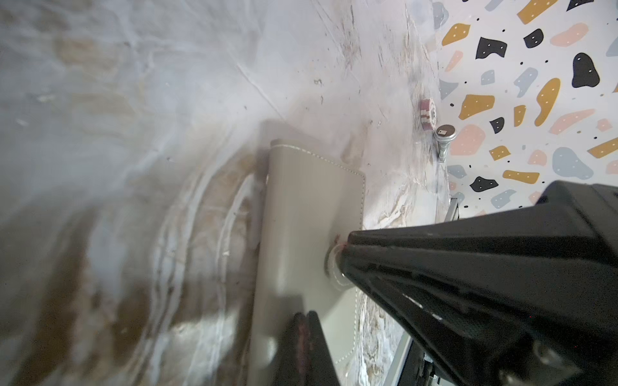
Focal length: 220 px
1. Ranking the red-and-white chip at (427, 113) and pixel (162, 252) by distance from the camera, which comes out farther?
The red-and-white chip at (427, 113).
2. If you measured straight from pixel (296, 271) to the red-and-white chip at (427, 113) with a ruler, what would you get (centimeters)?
27.5 cm.
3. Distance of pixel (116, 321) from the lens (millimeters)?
62 mm.
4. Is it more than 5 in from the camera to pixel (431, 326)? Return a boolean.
False
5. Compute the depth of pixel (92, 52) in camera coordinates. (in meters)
0.058 m.
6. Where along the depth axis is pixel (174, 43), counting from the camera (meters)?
0.072 m.
